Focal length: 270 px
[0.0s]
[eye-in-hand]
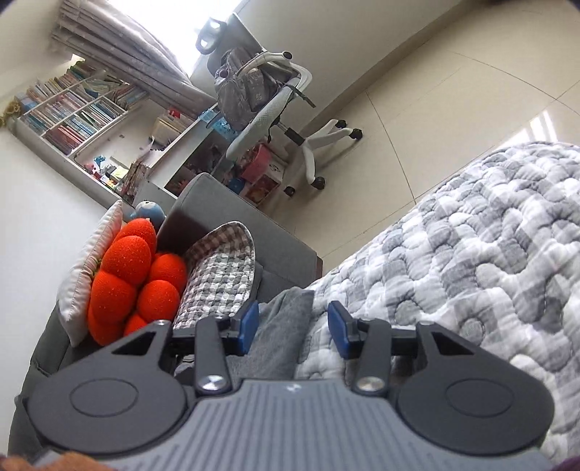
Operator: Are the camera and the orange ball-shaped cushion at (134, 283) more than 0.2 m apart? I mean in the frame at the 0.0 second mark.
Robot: yes
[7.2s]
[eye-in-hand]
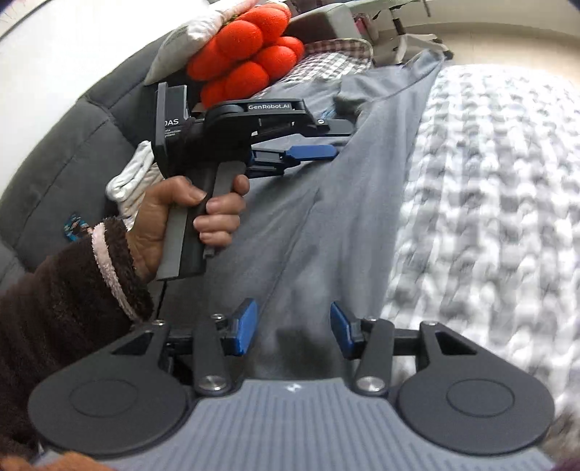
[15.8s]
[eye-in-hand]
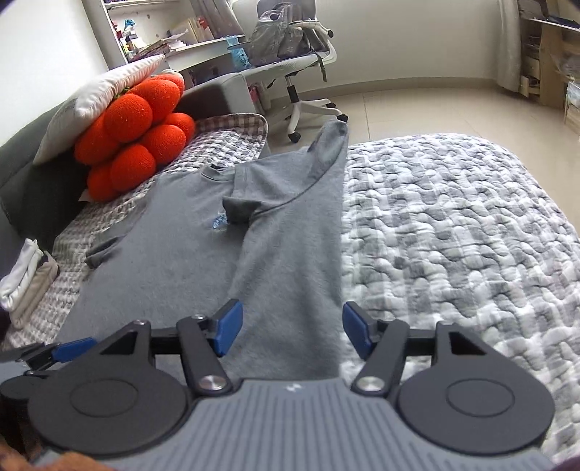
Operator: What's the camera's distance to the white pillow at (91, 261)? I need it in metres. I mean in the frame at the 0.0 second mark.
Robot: 0.573 m
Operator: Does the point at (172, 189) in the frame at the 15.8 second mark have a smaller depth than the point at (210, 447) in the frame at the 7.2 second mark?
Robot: no
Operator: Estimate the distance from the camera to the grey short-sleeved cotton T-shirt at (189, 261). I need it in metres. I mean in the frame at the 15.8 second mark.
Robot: 0.286 m
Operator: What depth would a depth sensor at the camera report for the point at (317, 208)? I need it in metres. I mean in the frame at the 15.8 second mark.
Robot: 0.273 m
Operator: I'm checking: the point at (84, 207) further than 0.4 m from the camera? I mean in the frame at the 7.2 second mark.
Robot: yes
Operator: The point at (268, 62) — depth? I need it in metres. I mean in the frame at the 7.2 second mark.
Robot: 0.630 m
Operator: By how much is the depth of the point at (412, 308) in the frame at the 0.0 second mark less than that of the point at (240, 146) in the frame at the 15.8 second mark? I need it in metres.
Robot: 0.570 m
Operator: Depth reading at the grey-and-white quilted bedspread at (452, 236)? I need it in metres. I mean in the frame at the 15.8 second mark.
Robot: 0.205 m
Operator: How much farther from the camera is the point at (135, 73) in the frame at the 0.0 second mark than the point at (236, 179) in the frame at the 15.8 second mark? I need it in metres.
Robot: 1.109 m
